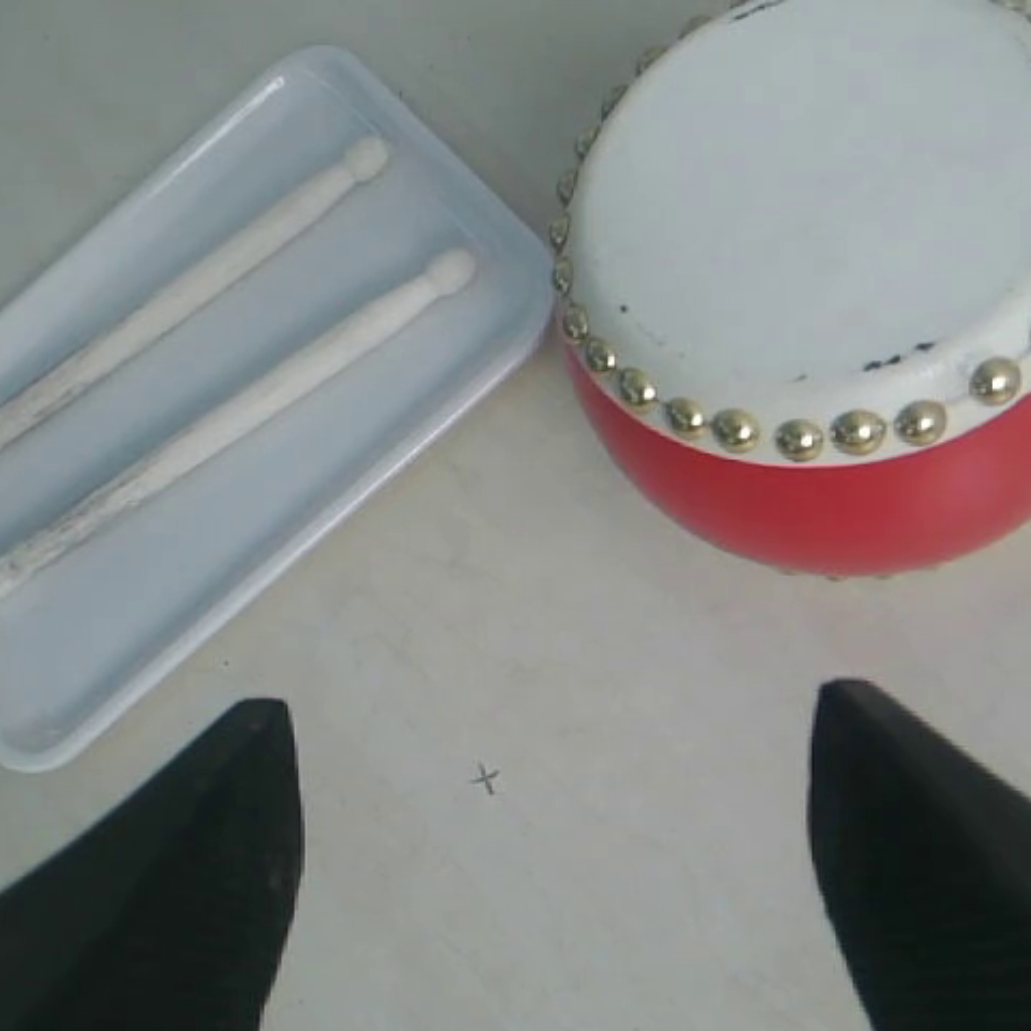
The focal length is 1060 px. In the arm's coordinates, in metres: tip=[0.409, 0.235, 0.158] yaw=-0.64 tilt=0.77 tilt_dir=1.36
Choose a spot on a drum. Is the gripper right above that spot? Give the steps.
Drum: at (855, 230)
Spot straight below the gripper: (784, 812)
Offset right in the image: about 0.036 m
Offset up in the image: about 0.108 m
Image right, in the arm's axes = (cos(yaw), sin(yaw)) = (cos(-0.64), sin(-0.64)) = (0.802, -0.597)
Image up, in the arm's axes = (-sin(yaw), cos(yaw)) = (0.597, 0.802)
Move = offset right * image right + offset up * image up = 0.036 * (0.802, -0.597) + 0.108 * (0.597, 0.802) = (0.093, 0.065) m
Target = tip + move = (0.409, 0.235) + (0.093, 0.065) = (0.502, 0.300) m
Distance to move = sqrt(0.093^2 + 0.065^2) = 0.113 m
Lined up (within 0.02 m)? 0.113 >= 0.02, so no
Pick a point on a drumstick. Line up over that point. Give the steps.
Drumstick: at (312, 198)
Spot straight below the gripper: (784, 812)
Offset right in the image: about -0.164 m
Offset up in the image: about 0.224 m
Image right, in the arm's axes = (cos(yaw), sin(yaw)) = (cos(-0.64), sin(-0.64)) = (0.802, -0.597)
Image up, in the arm's axes = (-sin(yaw), cos(yaw)) = (0.597, 0.802)
Move = offset right * image right + offset up * image up = -0.164 * (0.802, -0.597) + 0.224 * (0.597, 0.802) = (0.002, 0.278) m
Target = tip + move = (0.409, 0.235) + (0.002, 0.278) = (0.411, 0.513) m
Distance to move = sqrt(0.002^2 + 0.278^2) = 0.278 m
Already lined up (within 0.02 m)? 0.278 >= 0.02, so no
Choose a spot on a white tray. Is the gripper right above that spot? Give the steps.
White tray: at (50, 664)
Spot straight below the gripper: (784, 812)
Offset right in the image: about -0.257 m
Offset up in the image: about 0.051 m
Image right, in the arm's axes = (cos(yaw), sin(yaw)) = (cos(-0.64), sin(-0.64)) = (0.802, -0.597)
Image up, in the arm's axes = (-sin(yaw), cos(yaw)) = (0.597, 0.802)
Move = offset right * image right + offset up * image up = -0.257 * (0.802, -0.597) + 0.051 * (0.597, 0.802) = (-0.176, 0.194) m
Target = tip + move = (0.409, 0.235) + (-0.176, 0.194) = (0.233, 0.429) m
Distance to move = sqrt((-0.176)^2 + 0.194^2) = 0.262 m
Lined up (within 0.02 m)? 0.262 >= 0.02, so no
